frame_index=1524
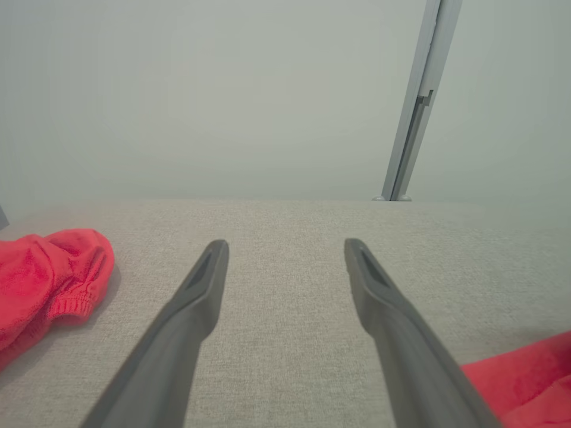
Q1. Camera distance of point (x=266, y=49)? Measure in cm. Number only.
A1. 57.6

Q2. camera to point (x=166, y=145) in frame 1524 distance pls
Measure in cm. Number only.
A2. 64.6

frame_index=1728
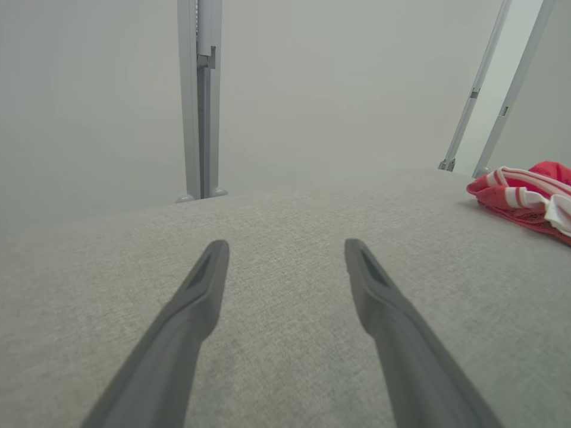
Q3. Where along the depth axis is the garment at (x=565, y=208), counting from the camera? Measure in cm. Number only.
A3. 27.5

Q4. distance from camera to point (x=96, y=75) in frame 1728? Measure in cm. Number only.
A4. 41.1

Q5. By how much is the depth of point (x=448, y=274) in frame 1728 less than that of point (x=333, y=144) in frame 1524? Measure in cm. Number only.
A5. 46.1

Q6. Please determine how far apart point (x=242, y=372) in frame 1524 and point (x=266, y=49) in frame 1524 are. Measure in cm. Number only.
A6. 57.3

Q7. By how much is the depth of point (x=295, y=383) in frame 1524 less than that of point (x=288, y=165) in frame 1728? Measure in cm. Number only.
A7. 50.8

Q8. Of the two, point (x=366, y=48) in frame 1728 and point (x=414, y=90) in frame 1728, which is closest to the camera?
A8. point (x=366, y=48) in frame 1728

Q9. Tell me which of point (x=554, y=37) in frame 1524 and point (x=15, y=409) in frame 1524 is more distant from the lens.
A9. point (x=554, y=37) in frame 1524

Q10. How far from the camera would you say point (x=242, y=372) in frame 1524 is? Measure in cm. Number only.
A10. 19.0

